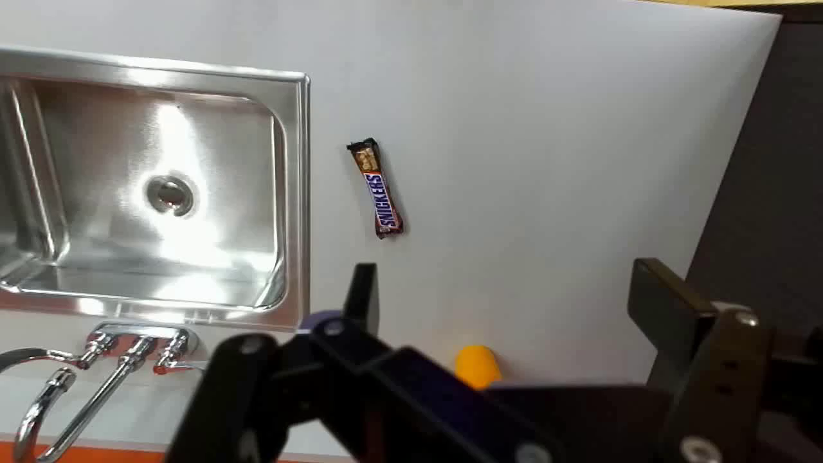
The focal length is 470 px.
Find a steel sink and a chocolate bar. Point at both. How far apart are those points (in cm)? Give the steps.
Steel sink: at (161, 73), depth ≈ 54.6 cm
Chocolate bar: at (379, 193), depth ≈ 57.6 cm
Gap in the image plane ≈ 28.5 cm
Depth gap = 57.6 − 54.6 = 3.0 cm
Distance = √(gap in the image plane² + depth gap²) = √(28.5² + 3.0²) = 28.7 cm
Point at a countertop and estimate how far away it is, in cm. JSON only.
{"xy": [546, 160], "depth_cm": 58.5}
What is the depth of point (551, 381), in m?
0.735
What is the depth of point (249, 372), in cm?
10.0
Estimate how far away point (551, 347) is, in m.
0.708
